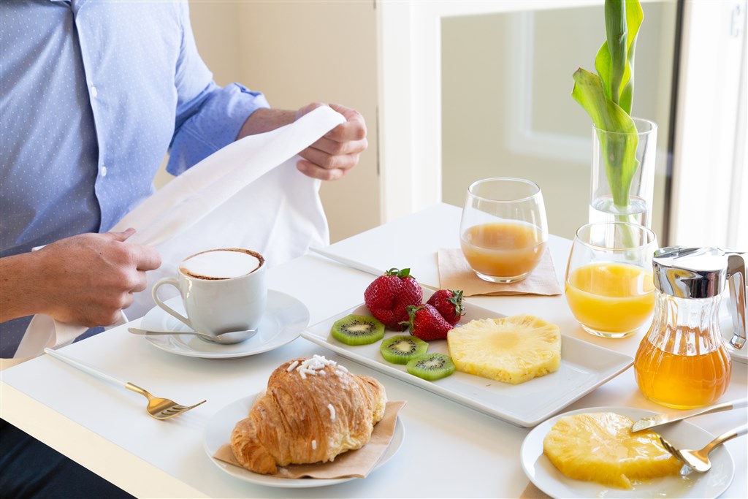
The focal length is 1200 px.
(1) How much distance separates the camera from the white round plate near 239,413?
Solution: approximately 105.4cm
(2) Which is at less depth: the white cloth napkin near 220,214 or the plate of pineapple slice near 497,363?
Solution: the plate of pineapple slice
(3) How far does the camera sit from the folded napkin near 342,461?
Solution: approximately 100.1cm
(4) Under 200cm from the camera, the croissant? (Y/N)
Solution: Y
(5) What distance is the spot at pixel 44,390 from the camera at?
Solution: approximately 115.9cm
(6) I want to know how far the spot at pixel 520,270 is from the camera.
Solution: approximately 138.6cm
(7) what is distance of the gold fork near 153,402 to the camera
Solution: approximately 111.3cm
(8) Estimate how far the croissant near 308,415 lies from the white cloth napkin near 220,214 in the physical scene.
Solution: approximately 64.1cm
